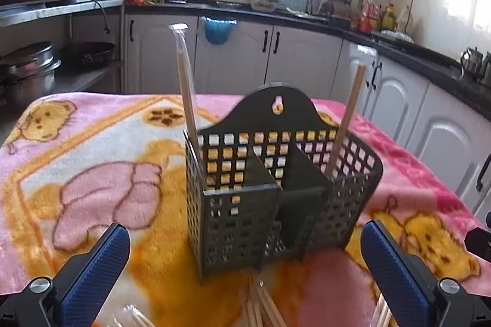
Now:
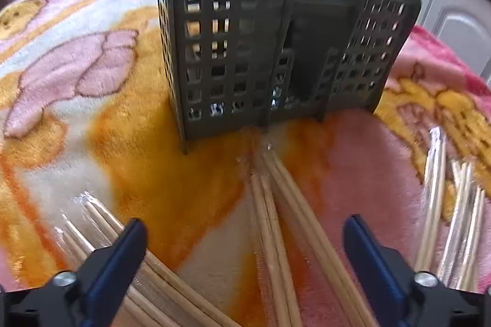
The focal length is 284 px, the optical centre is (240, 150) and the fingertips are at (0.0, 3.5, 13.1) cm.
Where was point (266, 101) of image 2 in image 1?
[261, 252]
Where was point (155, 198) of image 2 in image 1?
[181, 314]
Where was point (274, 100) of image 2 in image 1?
[266, 251]
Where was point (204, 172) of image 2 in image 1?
[215, 299]
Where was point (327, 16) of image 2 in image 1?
[306, 199]
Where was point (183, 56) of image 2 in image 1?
[206, 229]
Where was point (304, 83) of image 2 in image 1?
[289, 235]
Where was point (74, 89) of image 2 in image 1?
[112, 218]
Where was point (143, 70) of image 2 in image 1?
[167, 209]
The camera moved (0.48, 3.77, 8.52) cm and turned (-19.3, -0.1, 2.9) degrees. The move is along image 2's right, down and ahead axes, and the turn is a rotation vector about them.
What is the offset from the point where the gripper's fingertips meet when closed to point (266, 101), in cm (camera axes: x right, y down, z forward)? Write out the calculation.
Same point in image 1: (261, 252)
Lens distortion: too large to triangulate
Depth ≈ 18.5 cm
Right of the camera = (x - centre x) * depth / focal length = (266 - 240) * 18.5 / 284 = 1.7 cm
Down from the camera = (y - centre y) * depth / focal length = (101 - 150) * 18.5 / 284 = -3.2 cm
From the fingertips = (right, down, depth) - fingertips = (1.7, -3.2, 18.5) - (0.0, 3.5, 13.1) = (1.7, -6.7, 5.4) cm
If I closed now, would that point be between the fingertips? no
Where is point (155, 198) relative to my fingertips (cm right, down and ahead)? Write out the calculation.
Same point in image 1: (181, 314)
Lens distortion: too large to triangulate
Depth ≈ 16.0 cm
Right of the camera ≈ -5.0 cm
Down from the camera ≈ 2.8 cm
From the fingertips = (right, down, depth) - fingertips = (-5.0, 2.8, 16.0) - (0.0, 3.5, 13.1) = (-5.0, -0.7, 2.9) cm
If I closed now, would that point be between the fingertips? no
